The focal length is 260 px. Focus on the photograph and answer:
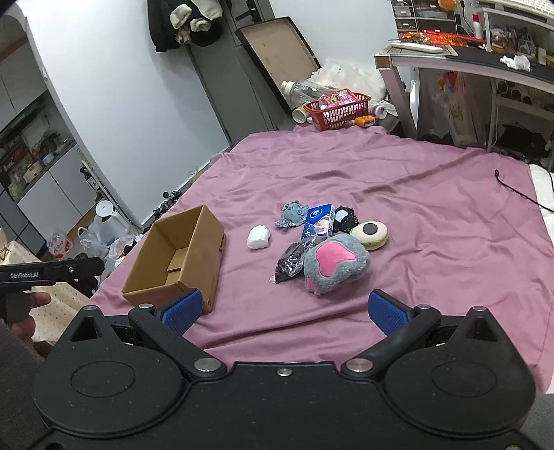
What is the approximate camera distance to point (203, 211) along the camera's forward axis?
0.478m

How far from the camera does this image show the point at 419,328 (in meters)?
0.071

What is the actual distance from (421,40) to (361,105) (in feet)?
0.972

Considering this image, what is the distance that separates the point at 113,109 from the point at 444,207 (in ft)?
5.230

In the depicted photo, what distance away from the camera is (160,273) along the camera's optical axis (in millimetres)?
503

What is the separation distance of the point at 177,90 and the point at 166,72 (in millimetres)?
155

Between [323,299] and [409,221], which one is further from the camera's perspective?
[409,221]

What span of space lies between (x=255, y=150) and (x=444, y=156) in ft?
1.679

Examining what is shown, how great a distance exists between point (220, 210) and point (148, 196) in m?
1.129

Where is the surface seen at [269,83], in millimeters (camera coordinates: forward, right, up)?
(863, -56, 541)

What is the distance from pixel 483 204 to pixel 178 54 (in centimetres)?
178.2

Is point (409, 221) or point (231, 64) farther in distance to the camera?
point (231, 64)

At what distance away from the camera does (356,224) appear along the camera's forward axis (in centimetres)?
43.1

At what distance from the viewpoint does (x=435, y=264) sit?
1.099 ft

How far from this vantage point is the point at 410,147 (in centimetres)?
53.1

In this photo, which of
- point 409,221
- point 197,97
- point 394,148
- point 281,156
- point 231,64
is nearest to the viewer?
point 409,221

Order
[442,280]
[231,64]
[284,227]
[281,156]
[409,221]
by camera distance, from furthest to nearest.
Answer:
1. [231,64]
2. [281,156]
3. [284,227]
4. [409,221]
5. [442,280]

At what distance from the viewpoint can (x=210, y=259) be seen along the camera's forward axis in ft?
1.489

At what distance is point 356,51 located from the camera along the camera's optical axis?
88.1 cm

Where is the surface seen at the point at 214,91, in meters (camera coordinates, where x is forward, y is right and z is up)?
(1.548, -0.479, 0.935)

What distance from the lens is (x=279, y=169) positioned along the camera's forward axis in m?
0.656

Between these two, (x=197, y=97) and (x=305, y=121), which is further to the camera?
(x=197, y=97)

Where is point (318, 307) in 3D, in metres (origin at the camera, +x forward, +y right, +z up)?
(0.349, 0.047, -0.110)
